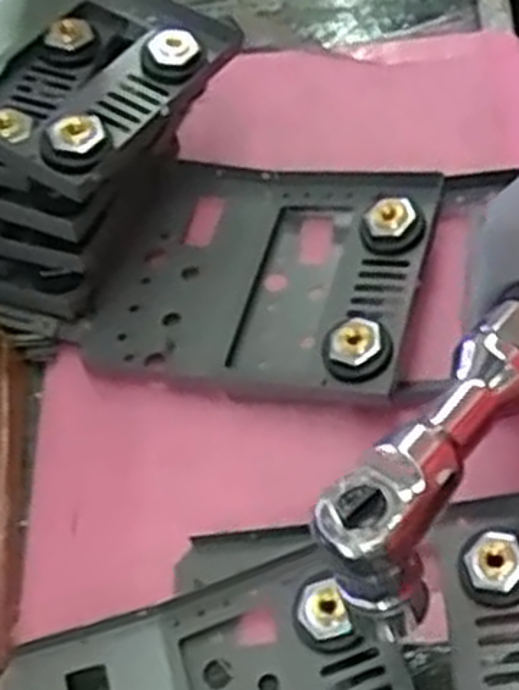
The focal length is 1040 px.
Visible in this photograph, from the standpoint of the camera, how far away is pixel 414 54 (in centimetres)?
70.6

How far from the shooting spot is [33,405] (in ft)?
2.022

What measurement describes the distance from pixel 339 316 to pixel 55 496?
185 mm

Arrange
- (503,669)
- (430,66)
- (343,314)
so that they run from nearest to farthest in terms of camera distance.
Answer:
1. (503,669)
2. (343,314)
3. (430,66)

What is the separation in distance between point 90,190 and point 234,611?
22.5cm

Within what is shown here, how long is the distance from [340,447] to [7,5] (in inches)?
12.69

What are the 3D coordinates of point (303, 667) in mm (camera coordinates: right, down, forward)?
(21, 154, 498)

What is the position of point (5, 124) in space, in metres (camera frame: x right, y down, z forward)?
(-0.136, -0.119, 0.578)

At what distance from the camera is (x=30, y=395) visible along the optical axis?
2.029 feet

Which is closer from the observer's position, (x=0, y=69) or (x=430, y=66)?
(x=0, y=69)

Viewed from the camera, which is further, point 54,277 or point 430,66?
point 430,66

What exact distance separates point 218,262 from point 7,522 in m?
0.192

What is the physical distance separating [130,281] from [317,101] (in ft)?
0.604

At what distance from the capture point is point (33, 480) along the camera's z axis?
23.38 inches

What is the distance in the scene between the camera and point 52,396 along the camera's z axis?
61.6 centimetres

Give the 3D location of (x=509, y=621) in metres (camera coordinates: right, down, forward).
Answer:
(0.117, 0.130, 0.481)

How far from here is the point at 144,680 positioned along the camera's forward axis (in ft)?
1.663

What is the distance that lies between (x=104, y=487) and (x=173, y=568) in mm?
68

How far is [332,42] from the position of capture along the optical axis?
726mm

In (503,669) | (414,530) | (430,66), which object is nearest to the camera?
(414,530)

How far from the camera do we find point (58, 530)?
1.880 ft

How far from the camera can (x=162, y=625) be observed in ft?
1.695

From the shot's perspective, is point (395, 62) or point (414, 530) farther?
point (395, 62)
